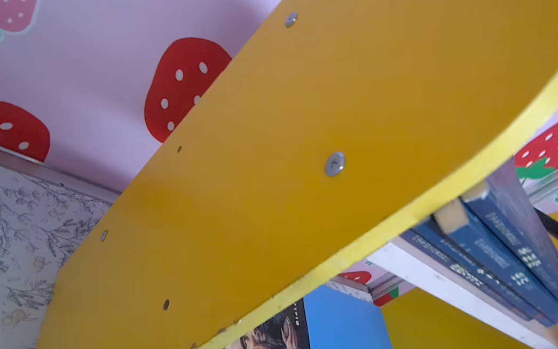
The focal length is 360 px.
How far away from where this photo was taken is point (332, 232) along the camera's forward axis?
0.135m

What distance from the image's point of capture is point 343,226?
0.132 meters

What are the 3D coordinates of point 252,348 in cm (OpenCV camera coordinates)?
(-2.5, 15.9, 34.5)

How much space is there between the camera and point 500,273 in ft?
0.514

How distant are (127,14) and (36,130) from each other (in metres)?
0.206

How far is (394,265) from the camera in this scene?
0.141 m

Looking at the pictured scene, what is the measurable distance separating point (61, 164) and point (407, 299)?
1.956 feet

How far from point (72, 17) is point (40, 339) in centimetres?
32.6

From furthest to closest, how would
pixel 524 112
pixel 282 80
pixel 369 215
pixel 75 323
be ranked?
pixel 75 323, pixel 282 80, pixel 369 215, pixel 524 112

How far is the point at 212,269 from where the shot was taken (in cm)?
19.0

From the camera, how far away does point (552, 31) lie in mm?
101

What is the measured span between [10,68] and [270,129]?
404mm

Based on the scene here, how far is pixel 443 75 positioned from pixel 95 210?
1.727 feet

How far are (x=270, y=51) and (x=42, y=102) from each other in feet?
1.242

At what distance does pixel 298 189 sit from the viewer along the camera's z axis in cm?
16.1

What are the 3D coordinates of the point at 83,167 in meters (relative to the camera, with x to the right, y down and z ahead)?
(-0.290, -0.008, 0.561)

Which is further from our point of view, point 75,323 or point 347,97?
point 75,323

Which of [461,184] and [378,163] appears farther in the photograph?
[378,163]

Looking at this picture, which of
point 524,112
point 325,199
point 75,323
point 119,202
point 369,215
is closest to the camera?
point 524,112

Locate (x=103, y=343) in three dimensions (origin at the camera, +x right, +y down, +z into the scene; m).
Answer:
(-0.124, 0.114, 0.262)

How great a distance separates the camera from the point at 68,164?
1.814 ft

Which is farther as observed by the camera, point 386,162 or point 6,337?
point 6,337

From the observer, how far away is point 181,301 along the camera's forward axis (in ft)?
0.664
